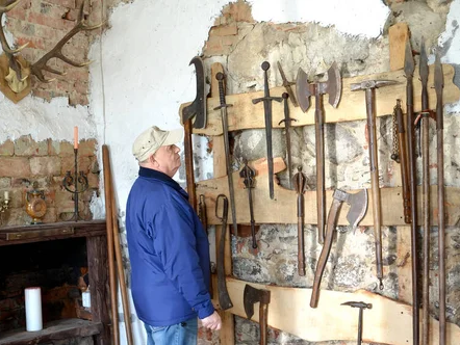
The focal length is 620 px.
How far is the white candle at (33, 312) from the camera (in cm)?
372.1
